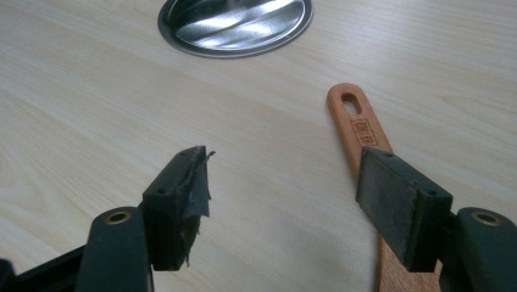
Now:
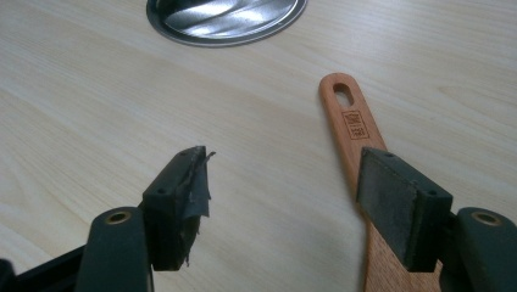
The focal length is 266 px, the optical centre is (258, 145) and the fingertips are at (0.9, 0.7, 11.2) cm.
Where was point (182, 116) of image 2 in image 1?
[195, 124]
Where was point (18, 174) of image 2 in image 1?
[37, 180]
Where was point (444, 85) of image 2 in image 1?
[447, 95]
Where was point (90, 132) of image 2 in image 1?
[107, 140]
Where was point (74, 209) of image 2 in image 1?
[89, 212]
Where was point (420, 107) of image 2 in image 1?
[425, 116]
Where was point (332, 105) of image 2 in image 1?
[340, 114]
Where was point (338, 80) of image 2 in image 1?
[345, 90]
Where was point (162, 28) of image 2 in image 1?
[174, 40]
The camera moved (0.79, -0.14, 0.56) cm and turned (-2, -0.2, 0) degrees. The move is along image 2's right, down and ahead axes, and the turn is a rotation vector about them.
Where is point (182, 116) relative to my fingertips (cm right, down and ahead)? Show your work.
Same point in image 1: (195, 124)
Lens distortion: small
Corrected for the turn = (195, 124) rotated by (2, 0.2, 0) degrees = (196, 115)
Shift in x = 196 - 182 = 14 px
Pixels from centre = 196 - 258 = -62 px
Depth = (focal length * move right - pixels from centre * move ahead) / shift = (266 * 0.79 - (-62) * 0.56) / 14 = (210.14 - (-34.72)) / 14 = 244.86 / 14 = 17.5 cm
Right of the camera = (x - centre x) * depth / focal length = (182 - 258) * 17.5 / 266 = -5.0 cm
Down from the camera = (y - centre y) * depth / focal length = (116 - 145) * 17.5 / 266 = -1.9 cm
From the fingertips = (right, down, depth) - fingertips = (-5.0, -1.9, 17.5) - (0.9, 0.7, 11.2) = (-5.9, -2.6, 6.3) cm
Between the fingers? no
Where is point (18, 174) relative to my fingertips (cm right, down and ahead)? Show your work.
Same point in image 1: (37, 180)
Lens distortion: small
Corrected for the turn = (37, 180) rotated by (2, 0.2, 0) degrees = (39, 171)
Shift in x = 39 - 18 = 21 px
Pixels from centre = 39 - 258 = -219 px
Depth = (focal length * move right - pixels from centre * move ahead) / shift = (266 * 0.79 - (-219) * 0.56) / 21 = (210.14 - (-122.64)) / 21 = 332.78 / 21 = 15.8 cm
Right of the camera ≈ -14.4 cm
Down from the camera ≈ 1.7 cm
From the fingertips = (right, down, depth) - fingertips = (-14.4, 1.7, 15.8) - (0.9, 0.7, 11.2) = (-15.3, 1.0, 4.6) cm
Between the fingers? no
